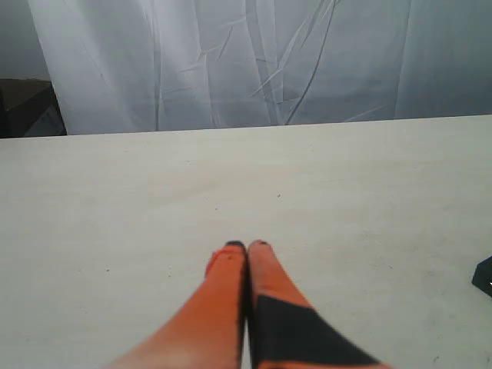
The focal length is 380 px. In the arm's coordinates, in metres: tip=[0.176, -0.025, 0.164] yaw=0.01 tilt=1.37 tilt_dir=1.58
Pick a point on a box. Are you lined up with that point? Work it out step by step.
Box: pixel (484, 274)
Going straight down, the gripper lands: below the image
Error right in the image ≈ 0.216 m
Error up in the image ≈ 0.160 m
Image right, in the arm's axes = (cos(yaw), sin(yaw)) = (cos(0.01), sin(0.01)) = (1.000, 0.010)
Image up, in the arm's axes = (-sin(yaw), cos(yaw)) = (-0.010, 1.000)
Move = error right · image right + error up · image up = 0.216 · (1.000, 0.010) + 0.160 · (-0.010, 1.000) = (0.214, 0.162) m
Target = tip + move = (0.176, -0.025) + (0.214, 0.162) = (0.390, 0.137) m
Length of the move = √(0.214² + 0.162²) = 0.268 m
Lined up (within 0.02 m)? 0.268 ≥ 0.02, so no
